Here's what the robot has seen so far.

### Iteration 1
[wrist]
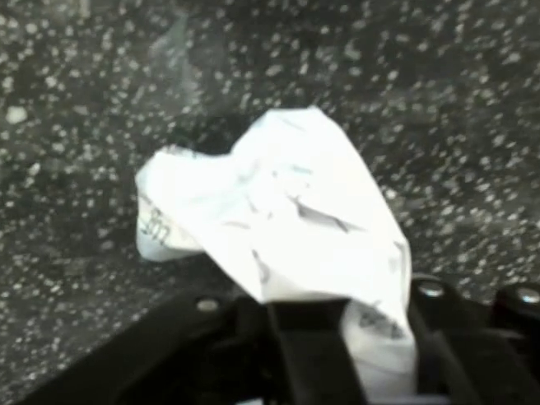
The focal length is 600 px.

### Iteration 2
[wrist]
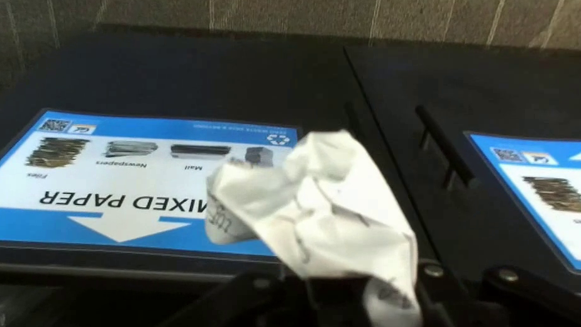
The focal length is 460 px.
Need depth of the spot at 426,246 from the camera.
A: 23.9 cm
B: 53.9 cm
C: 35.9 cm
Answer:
C
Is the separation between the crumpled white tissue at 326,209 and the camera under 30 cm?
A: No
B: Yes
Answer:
B
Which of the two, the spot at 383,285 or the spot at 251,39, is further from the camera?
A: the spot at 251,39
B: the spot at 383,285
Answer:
A
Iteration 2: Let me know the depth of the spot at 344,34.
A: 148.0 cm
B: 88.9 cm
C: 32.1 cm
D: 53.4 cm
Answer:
B
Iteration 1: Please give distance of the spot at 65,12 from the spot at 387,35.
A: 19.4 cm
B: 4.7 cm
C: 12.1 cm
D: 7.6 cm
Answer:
D
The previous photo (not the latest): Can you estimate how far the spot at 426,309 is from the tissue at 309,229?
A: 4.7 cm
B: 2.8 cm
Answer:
B
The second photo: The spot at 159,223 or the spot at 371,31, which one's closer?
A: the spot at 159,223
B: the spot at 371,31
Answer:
A
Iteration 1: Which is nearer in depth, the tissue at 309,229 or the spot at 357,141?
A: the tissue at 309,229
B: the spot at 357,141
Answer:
A
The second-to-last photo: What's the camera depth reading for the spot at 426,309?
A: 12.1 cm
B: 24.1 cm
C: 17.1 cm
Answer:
A
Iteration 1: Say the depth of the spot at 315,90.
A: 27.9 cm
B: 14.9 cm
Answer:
B
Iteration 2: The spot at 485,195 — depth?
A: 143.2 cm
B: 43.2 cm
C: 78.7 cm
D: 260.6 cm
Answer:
B
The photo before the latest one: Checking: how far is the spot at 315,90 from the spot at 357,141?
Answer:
1.8 cm
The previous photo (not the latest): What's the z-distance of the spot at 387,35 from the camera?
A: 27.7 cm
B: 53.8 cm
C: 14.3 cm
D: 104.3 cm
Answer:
C
